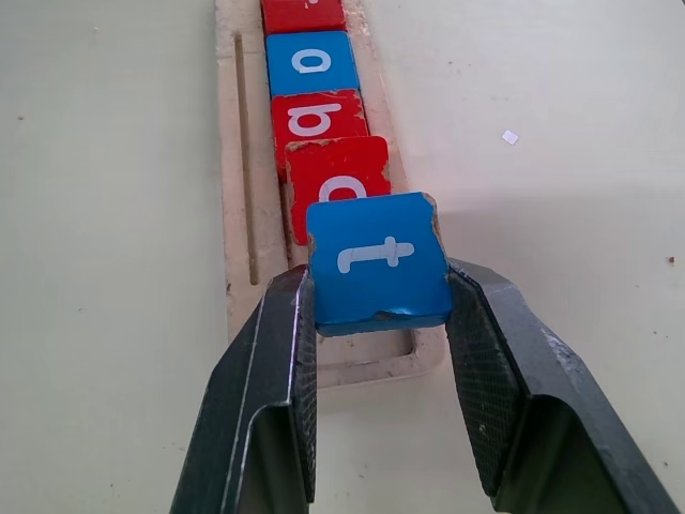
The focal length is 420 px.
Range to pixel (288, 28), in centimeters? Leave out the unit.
16.3
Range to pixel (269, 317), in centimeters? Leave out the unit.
7.4
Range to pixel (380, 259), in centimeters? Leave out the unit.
9.5
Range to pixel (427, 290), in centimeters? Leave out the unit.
9.1
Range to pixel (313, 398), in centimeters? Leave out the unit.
7.7
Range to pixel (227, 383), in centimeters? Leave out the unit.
6.2
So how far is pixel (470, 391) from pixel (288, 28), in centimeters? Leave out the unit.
14.8
